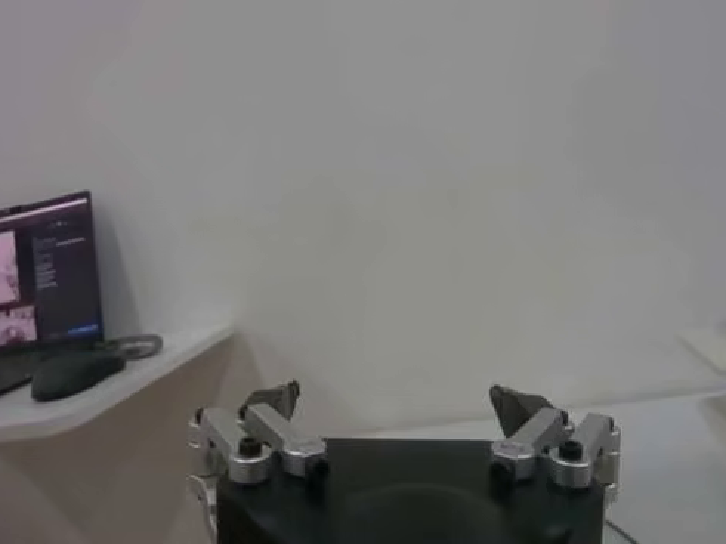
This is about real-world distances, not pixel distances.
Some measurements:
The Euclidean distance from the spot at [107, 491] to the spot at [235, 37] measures 843 millimetres.
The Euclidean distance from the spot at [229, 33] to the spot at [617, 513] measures 801 millimetres.
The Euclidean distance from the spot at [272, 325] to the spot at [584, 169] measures 521 millimetres.
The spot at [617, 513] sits 462 millimetres from the camera.
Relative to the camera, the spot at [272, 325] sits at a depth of 793 millimetres.
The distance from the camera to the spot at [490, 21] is 653 millimetres.
